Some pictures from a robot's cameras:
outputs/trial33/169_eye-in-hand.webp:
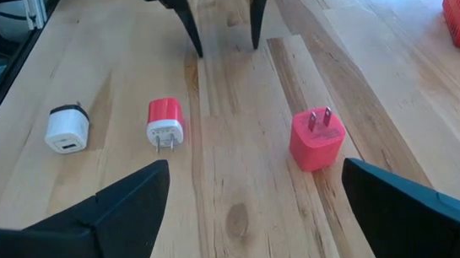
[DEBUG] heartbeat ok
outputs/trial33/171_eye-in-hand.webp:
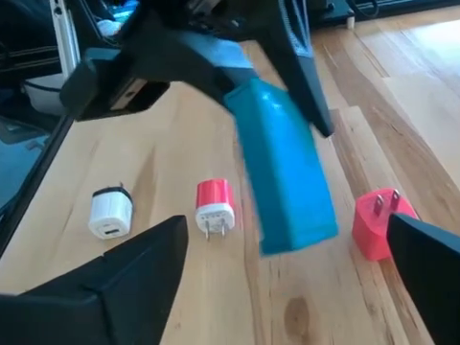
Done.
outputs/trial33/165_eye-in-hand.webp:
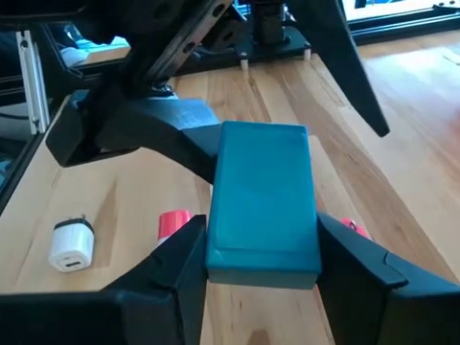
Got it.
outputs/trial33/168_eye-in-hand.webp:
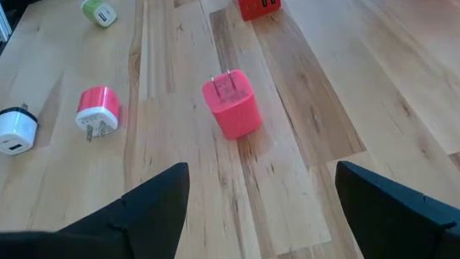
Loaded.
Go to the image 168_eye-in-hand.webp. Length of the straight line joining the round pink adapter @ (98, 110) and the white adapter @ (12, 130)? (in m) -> Approx. 0.091 metres
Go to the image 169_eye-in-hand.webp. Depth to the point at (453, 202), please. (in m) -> Approx. 0.068 metres
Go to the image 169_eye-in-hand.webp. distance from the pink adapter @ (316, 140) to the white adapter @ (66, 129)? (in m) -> Approx. 0.212 metres
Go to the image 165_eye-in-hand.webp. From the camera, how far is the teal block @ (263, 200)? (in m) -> Approx. 0.099 metres
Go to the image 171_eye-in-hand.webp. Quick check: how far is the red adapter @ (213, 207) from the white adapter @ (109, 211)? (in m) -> Approx. 0.089 metres
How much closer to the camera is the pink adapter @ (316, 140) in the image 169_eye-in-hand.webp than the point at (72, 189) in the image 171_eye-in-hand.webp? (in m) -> 0.143 metres
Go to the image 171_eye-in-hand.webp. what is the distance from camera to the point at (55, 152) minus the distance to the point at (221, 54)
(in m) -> Approx. 0.245 metres
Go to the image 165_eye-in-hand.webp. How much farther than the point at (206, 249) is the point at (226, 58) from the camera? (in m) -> Approx. 0.432 metres
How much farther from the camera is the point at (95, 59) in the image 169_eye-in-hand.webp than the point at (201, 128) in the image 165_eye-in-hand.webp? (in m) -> 0.205 metres
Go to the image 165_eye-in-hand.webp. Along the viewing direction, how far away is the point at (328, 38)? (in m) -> Approx. 0.101 metres
